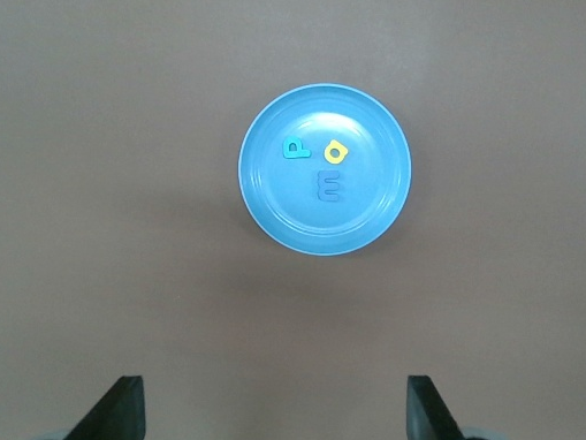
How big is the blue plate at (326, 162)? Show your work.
Real size ≈ 19.7 cm
Edge pixels: (238, 169), (410, 169)
Size in the image = 410 − 238 = 172 px
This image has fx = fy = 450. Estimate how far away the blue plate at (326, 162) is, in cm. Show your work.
Distance from the camera = focal length × real size ÷ size in the image = 450 × 19.7 ÷ 172 = 51.5 cm
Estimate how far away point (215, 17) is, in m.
0.502
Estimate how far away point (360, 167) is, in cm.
52.9
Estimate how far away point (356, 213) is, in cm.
53.8
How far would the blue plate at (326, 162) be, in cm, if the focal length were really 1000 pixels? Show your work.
Distance from the camera = focal length × real size ÷ size in the image = 1000 × 19.7 ÷ 172 = 114.5 cm
